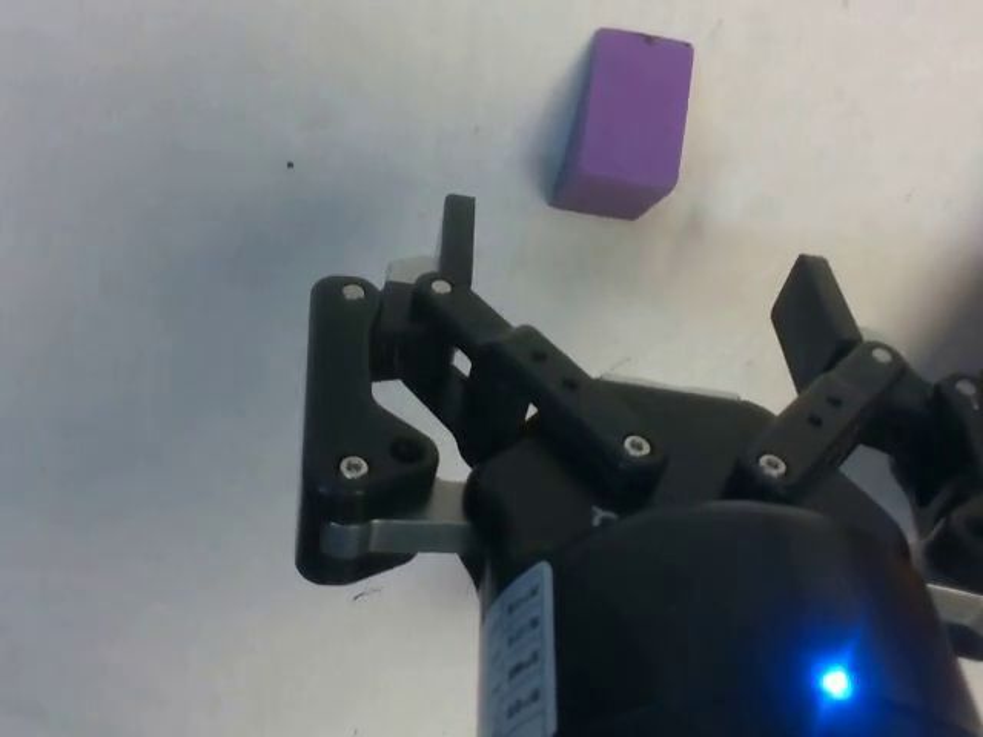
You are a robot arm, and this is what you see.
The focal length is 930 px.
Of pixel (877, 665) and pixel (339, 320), pixel (339, 320) is lower.
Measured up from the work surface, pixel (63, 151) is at 0 centimetres.
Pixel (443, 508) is 17 centimetres above the work surface.
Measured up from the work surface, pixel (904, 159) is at 0 centimetres.
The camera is 27 centimetres above the work surface.
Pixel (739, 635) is 21 centimetres above the work surface.
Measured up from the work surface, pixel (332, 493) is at 17 centimetres.
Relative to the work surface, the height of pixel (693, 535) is 19 centimetres.
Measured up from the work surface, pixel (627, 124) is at 2 centimetres.
